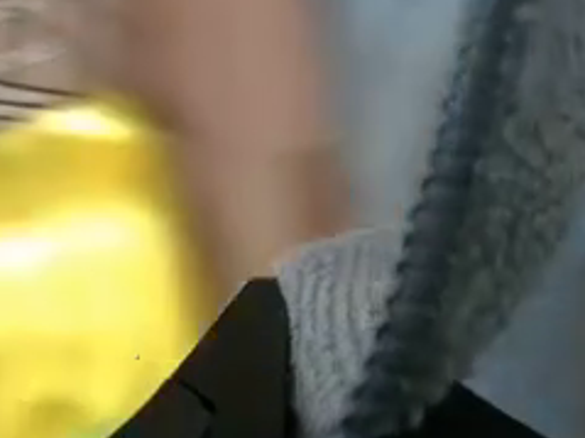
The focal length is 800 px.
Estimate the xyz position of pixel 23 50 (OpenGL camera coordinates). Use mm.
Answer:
(-133, 83, -378)

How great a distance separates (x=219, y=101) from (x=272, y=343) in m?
0.25

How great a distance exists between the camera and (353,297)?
0.309 ft

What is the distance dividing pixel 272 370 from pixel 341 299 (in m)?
0.02

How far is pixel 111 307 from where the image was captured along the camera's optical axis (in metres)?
0.33

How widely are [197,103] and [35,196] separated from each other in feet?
0.29

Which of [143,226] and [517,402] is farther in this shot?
[143,226]

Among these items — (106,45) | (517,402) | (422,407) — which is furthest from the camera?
(106,45)

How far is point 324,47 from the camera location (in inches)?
12.12

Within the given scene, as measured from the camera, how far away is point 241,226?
0.31 metres

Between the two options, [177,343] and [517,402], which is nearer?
[517,402]

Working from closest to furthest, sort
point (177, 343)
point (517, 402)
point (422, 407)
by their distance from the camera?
point (422, 407) → point (517, 402) → point (177, 343)

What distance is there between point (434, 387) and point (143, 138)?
268 mm

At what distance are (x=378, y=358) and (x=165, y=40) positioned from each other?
0.29 meters

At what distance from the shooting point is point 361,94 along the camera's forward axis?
299mm

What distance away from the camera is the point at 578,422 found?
255mm

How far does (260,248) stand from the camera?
310 millimetres

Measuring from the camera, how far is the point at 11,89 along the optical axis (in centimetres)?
37.8

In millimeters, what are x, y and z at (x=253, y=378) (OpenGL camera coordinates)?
(-4, -15, -75)

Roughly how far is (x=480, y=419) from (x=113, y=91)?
11.77 inches

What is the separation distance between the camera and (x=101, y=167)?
0.33 meters

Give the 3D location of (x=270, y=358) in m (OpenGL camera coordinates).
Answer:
(-0.002, -0.014, -0.080)

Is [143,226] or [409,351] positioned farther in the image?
[143,226]
